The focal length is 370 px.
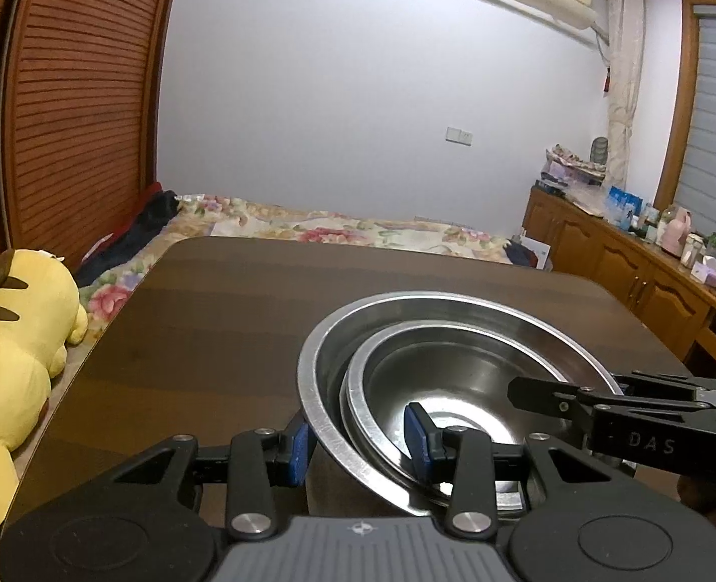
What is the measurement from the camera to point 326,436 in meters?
0.12

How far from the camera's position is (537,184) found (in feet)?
7.20

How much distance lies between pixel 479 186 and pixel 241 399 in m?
2.27

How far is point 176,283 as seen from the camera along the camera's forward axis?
36.7 cm

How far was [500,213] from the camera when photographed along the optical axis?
7.588 ft

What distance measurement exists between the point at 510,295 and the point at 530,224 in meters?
2.05

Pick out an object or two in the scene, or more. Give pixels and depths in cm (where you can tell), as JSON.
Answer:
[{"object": "floral bedspread", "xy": [341, 225], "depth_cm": 144.4}, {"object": "small steel bowl", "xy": [441, 376], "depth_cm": 21.6}, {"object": "yellow plush toy", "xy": [15, 340]}, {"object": "dark wooden table", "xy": [220, 330], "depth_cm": 30.5}, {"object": "wooden sideboard", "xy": [627, 275], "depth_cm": 136.0}, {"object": "large steel bowl", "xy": [461, 310], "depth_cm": 22.7}]

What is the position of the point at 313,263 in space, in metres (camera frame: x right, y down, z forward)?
(-0.052, -0.033, 0.445)

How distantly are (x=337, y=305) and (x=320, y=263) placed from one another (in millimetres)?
98

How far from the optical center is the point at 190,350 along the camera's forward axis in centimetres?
27.6

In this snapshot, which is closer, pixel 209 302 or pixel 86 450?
pixel 86 450

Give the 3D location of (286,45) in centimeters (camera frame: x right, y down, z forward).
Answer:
(-39.5, -136.8, 173.2)

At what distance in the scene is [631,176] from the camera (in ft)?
5.67

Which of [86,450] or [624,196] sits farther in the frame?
[624,196]

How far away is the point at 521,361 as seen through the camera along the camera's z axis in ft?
0.70

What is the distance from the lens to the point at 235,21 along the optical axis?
1.62 meters

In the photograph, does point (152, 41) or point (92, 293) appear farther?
point (152, 41)

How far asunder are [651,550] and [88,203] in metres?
1.14
